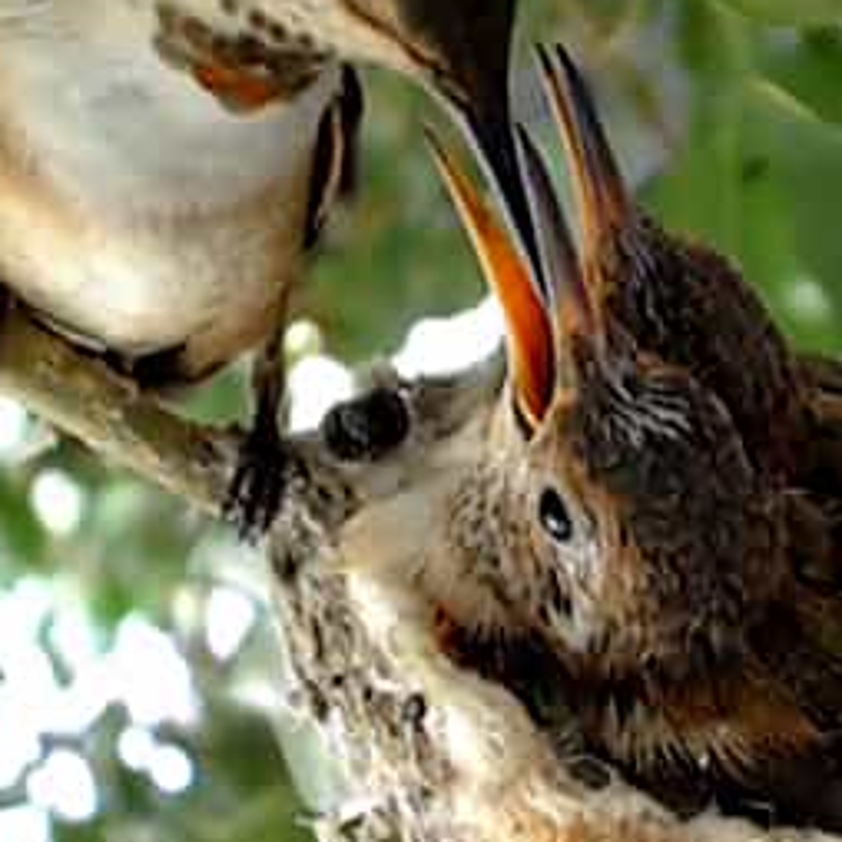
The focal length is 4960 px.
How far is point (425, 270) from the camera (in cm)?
28.1
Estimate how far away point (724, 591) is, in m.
0.20
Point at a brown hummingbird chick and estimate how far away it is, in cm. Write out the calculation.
Pixel: (681, 290)
Opposite edges: (538, 51), (797, 462)
Span in pixels = √((797 − 538)² + (462 − 51)²) = 486 px
Real span ≈ 2.0 cm
Distance from the camera = focal length × real span ÷ span in pixels = 4960 × 2.0 ÷ 486 = 20.4 cm
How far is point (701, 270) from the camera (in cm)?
20.5
